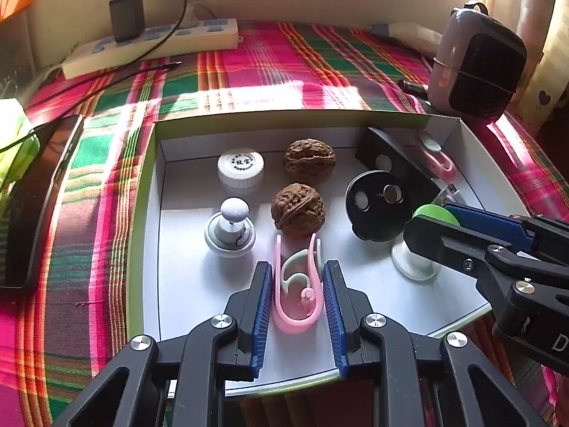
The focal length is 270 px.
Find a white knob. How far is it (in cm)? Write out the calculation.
Pixel: (235, 210)
Opposite edges: (220, 210), (248, 210)
Span in pixels = 248 − 220 = 28 px
Real span ≈ 1.3 cm
Depth = focal length × real span ÷ span in pixels = 270 × 1.3 ÷ 28 = 12.5 cm
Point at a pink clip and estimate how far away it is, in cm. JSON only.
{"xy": [310, 307], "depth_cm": 11.7}
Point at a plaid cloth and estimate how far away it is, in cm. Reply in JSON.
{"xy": [346, 70], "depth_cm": 30.4}
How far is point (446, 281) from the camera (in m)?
0.143
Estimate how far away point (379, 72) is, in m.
0.318
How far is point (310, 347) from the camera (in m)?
0.113
